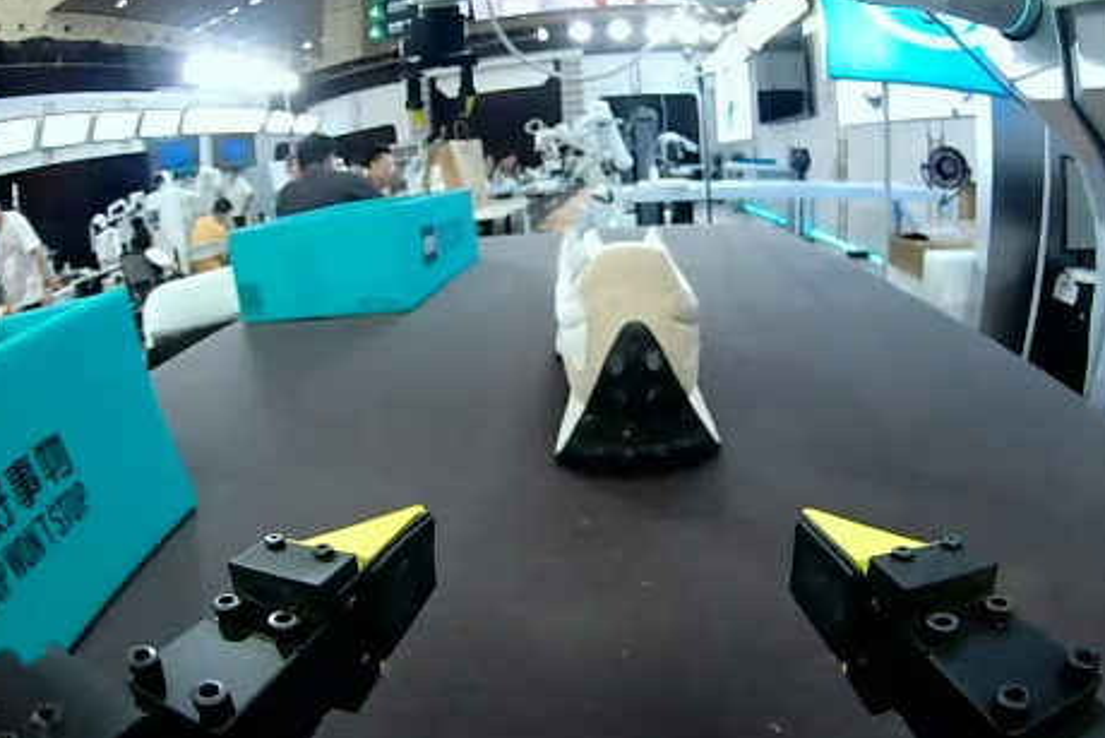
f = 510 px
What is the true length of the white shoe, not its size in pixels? Taking its longest dimension, the white shoe measures about 11.7 cm.
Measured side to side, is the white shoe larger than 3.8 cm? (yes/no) Yes
